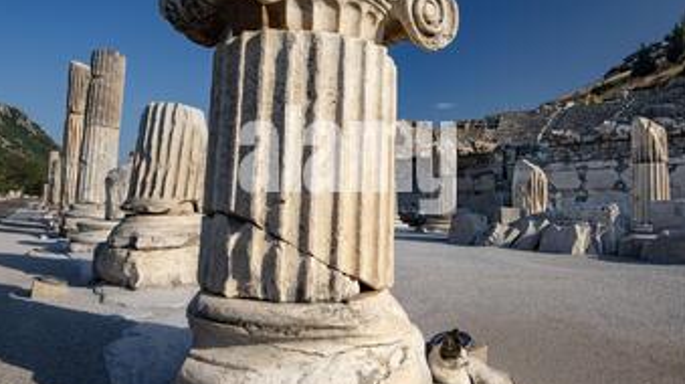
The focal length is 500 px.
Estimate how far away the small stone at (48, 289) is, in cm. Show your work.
Endpoints: (29, 287), (68, 289)
Actual size ≈ 35.0 cm
Size in pixels = sqrt((68 - 29)^2 + (289 - 287)^2) = 39 px
Depth = focal length * actual size / size in pixels = 500 * 35.0 / 39 = 448.7 cm
